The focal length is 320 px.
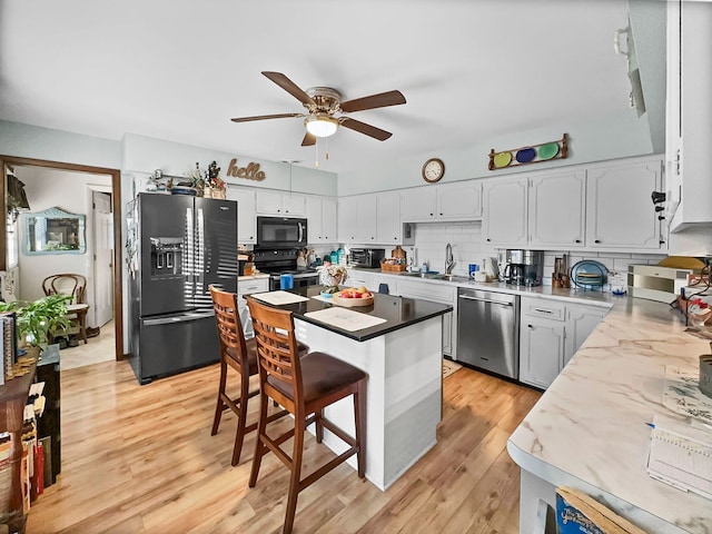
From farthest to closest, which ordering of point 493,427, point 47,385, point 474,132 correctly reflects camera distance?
point 474,132 → point 493,427 → point 47,385

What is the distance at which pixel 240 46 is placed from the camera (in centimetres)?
190

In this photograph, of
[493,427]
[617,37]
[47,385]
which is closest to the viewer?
[617,37]

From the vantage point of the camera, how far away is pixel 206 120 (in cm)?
307

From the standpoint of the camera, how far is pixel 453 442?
2.26 metres

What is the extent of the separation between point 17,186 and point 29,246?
990 mm

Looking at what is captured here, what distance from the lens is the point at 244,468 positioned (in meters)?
1.98

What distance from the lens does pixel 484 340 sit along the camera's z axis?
3352 mm

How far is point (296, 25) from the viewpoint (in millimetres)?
1715

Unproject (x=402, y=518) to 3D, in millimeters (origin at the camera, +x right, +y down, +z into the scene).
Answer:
(234, 1278, 1641)

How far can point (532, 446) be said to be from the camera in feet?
2.58

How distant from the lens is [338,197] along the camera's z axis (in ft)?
18.0

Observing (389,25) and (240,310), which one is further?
(240,310)

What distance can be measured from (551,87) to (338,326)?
2.32m

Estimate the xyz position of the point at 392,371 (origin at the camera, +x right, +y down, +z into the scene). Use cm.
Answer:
(21, 60, 186)

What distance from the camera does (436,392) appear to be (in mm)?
2215

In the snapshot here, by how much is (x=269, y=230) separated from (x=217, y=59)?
2.66 metres

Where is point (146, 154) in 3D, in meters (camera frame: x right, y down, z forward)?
(-2.29, -1.24, 3.54)

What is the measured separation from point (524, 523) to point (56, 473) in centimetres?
250

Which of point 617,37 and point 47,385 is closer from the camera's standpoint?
point 617,37

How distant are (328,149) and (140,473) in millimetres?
3545

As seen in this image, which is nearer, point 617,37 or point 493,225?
point 617,37

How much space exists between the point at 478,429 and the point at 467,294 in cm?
143
